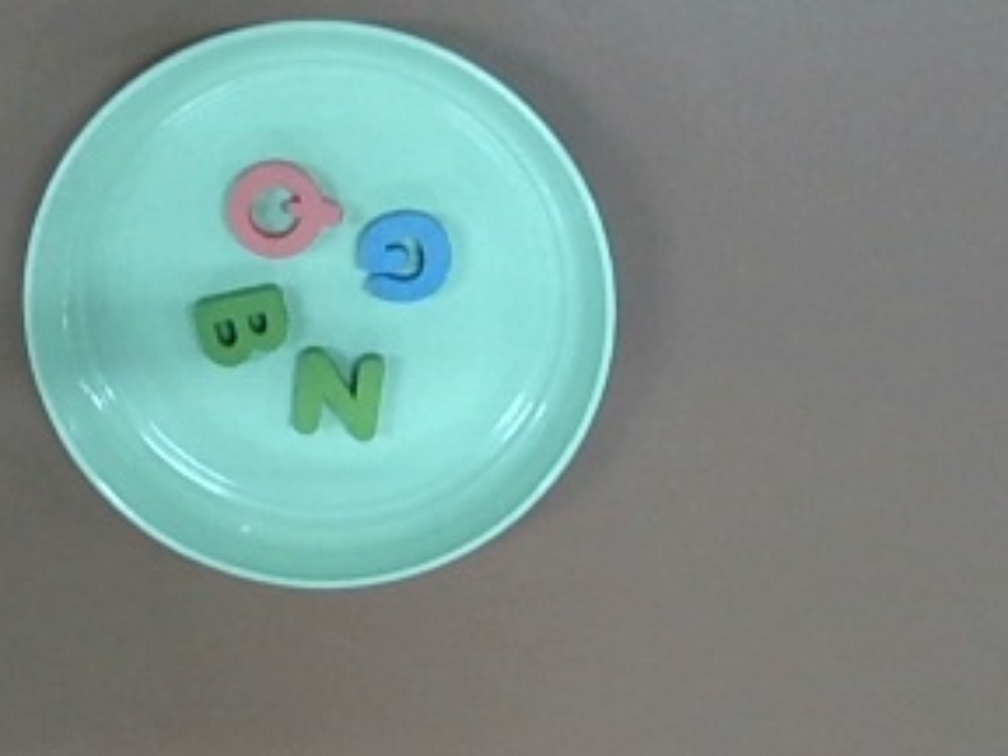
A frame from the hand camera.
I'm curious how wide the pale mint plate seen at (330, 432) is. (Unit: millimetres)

197 mm

